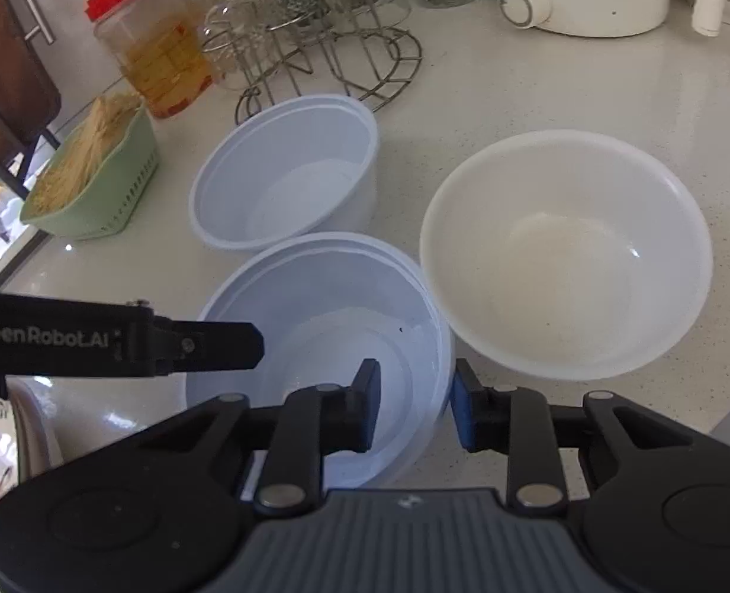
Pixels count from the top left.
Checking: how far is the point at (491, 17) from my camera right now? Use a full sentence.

The range from the camera to the point at (491, 17) is 12.7in.

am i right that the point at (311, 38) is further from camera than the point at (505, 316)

yes

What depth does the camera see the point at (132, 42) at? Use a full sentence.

The camera is separated from the point at (132, 42) by 13.5in.

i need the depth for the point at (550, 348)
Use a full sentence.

From the lens, the point at (550, 348) is about 7.0in away.

